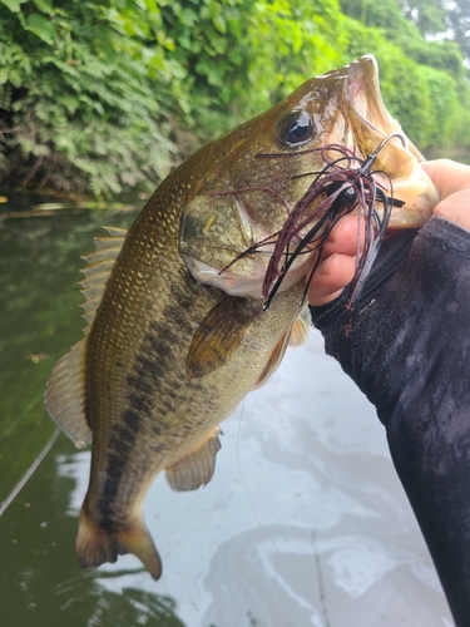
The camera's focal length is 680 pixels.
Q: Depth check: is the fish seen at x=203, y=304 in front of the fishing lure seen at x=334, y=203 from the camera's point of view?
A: No.
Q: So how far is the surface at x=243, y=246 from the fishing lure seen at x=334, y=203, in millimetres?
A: 53 mm.
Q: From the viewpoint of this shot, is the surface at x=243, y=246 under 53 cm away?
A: Yes.
